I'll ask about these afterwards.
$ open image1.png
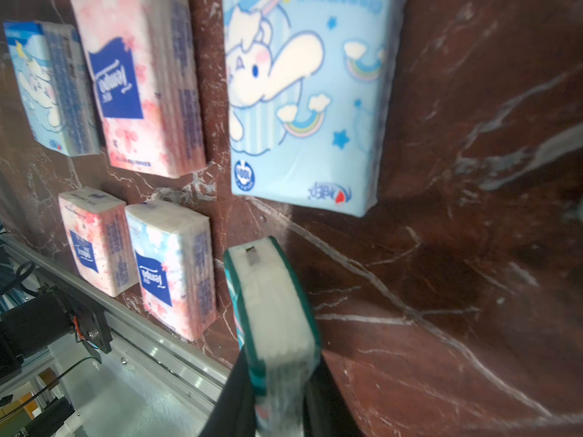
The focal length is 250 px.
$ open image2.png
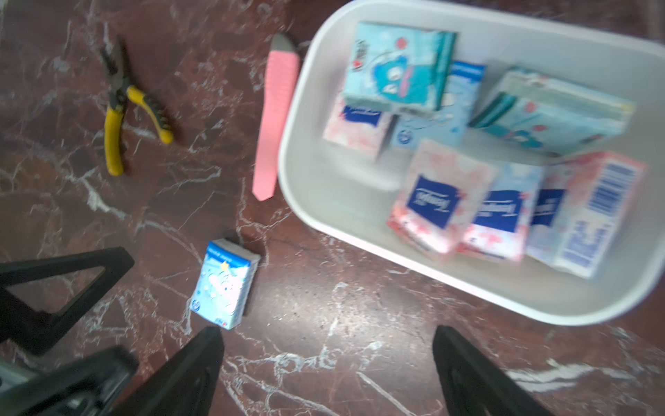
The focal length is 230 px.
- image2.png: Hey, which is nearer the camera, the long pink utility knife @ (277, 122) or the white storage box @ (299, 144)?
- the white storage box
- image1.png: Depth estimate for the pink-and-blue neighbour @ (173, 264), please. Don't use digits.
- five inches
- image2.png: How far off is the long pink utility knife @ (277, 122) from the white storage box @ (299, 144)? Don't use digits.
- two inches
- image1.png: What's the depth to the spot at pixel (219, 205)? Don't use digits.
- six inches
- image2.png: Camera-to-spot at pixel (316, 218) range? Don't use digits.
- seven inches
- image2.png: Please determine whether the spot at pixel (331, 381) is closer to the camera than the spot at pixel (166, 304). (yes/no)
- yes
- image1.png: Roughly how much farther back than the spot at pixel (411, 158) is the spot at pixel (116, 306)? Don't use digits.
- seven inches
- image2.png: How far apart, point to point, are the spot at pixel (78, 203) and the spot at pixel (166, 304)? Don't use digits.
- seven inches
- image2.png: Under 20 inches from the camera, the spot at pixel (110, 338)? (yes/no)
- yes
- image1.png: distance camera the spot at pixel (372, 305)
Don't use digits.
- five inches
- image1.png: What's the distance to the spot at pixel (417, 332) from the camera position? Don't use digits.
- four inches
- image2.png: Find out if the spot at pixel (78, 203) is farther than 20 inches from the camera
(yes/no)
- no
